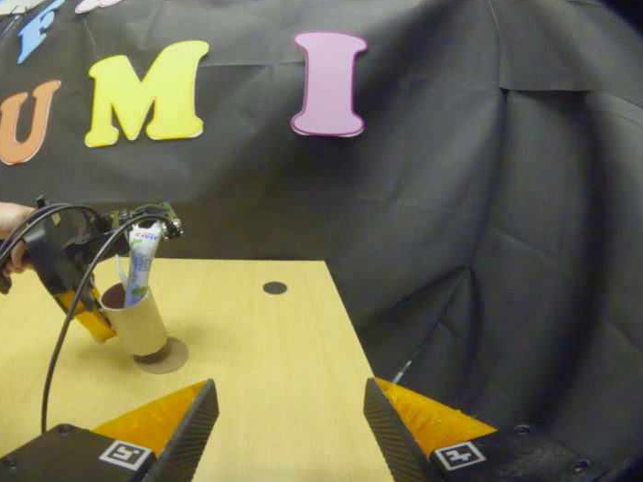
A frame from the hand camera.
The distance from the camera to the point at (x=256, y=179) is 0.660 m.
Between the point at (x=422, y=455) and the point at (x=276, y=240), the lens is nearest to the point at (x=422, y=455).
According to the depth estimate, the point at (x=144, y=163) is 0.610 m from the camera.
